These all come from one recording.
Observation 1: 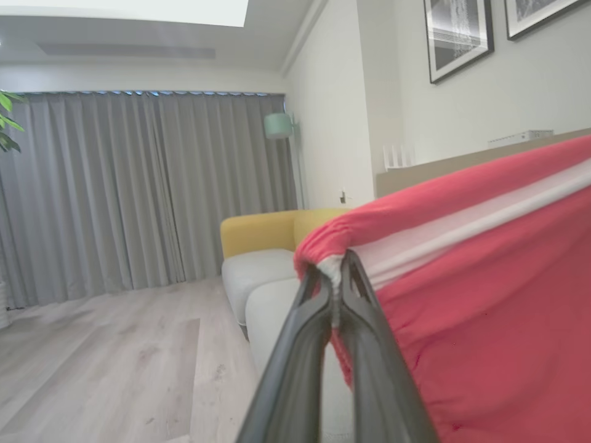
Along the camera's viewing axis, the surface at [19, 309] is 3.05 m out.
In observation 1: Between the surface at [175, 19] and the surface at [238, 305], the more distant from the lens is the surface at [175, 19].
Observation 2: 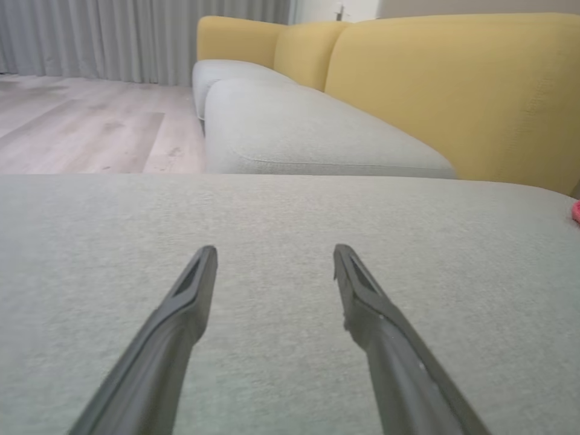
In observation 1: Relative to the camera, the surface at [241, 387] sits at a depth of 1.28 m.
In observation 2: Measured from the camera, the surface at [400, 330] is 0.07 m away.
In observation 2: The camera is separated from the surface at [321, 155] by 0.61 m.
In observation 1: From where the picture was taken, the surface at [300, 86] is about 3.13 m away.
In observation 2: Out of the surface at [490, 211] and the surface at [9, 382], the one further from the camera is the surface at [490, 211].
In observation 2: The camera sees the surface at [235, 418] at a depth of 0.13 m.
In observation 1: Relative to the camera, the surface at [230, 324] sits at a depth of 2.02 m.
